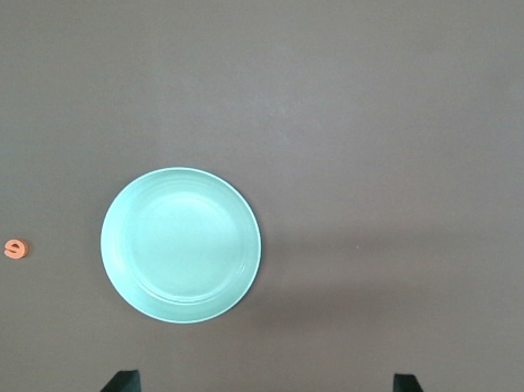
check: width of the round pale mint-green plate at (179, 242) < 30cm? Answer in JSON. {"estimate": true}
What's the depth of the round pale mint-green plate at (179, 242) in this frame? In centimetres, please. Answer in JSON. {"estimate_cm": 55.3}
